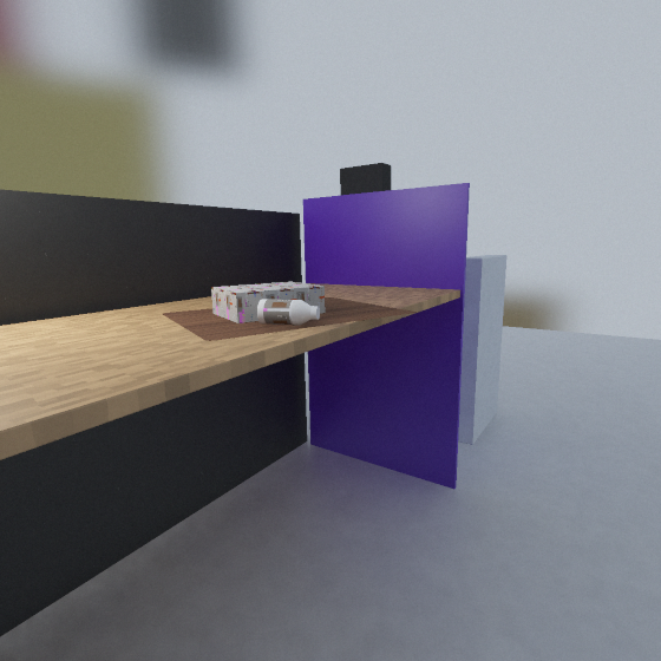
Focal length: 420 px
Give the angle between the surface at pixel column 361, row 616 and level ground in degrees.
0
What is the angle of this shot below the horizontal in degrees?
11
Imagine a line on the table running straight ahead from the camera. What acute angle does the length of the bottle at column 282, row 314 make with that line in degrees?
75
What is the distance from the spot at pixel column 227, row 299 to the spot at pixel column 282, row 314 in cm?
18.0
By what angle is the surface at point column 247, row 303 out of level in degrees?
90
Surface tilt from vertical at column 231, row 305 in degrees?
0
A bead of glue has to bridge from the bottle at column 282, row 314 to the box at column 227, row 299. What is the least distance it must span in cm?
1.9
